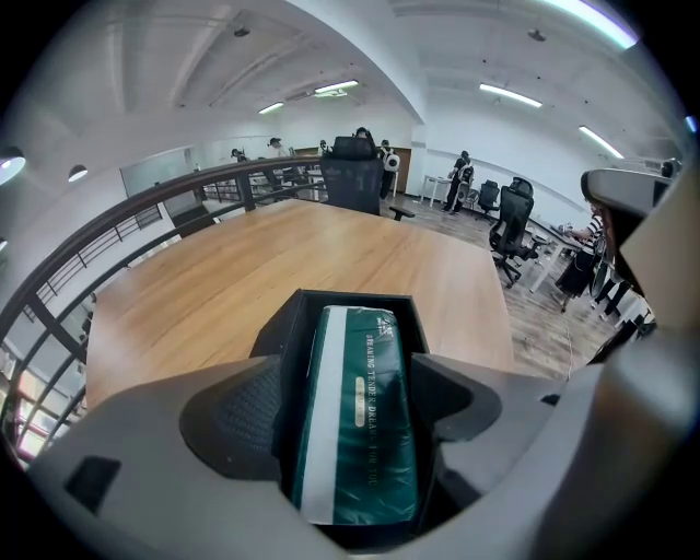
what's the real distance the spot at column 429, row 347 to the spot at column 431, row 264 Answer: Approximately 24.2 centimeters.
In the actual world, the spot at column 492, row 213 is how far from the spot at column 222, row 348? Answer: Approximately 531.9 centimeters.
Tell which is farther away: the spot at column 446, row 146 or the spot at column 244, row 144. Answer: The spot at column 244, row 144.
Taking depth into account, what's the distance between the spot at column 371, row 324 and the spot at column 446, row 146? Answer: Approximately 522.0 centimeters.
The spot at column 492, row 213 — depth? Answer: Approximately 332.2 centimeters.
How far away does the spot at column 222, row 348 sit from the point where this was shot? Answer: Approximately 20.0 centimeters.
Is the spot at column 371, row 324 located more distant from the camera compared to the spot at column 431, row 264? (yes/no) Answer: No.
